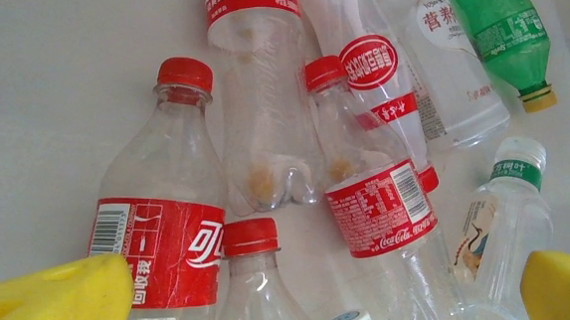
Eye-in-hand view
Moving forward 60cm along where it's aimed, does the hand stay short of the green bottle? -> no
